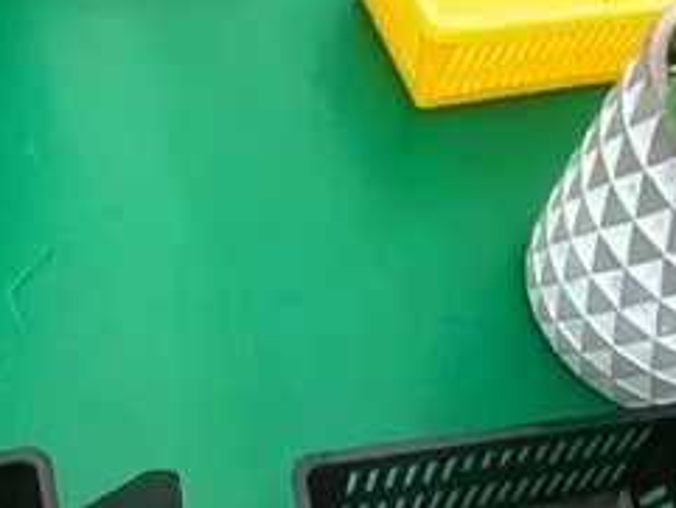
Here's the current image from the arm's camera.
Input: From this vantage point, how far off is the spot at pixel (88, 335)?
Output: It's about 35.4 cm away.
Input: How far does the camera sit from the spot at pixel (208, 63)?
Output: Maybe 45.3 cm.
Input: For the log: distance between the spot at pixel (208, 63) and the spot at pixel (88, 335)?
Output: Straight line: 16.2 cm.
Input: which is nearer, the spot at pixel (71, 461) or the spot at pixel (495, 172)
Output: the spot at pixel (71, 461)
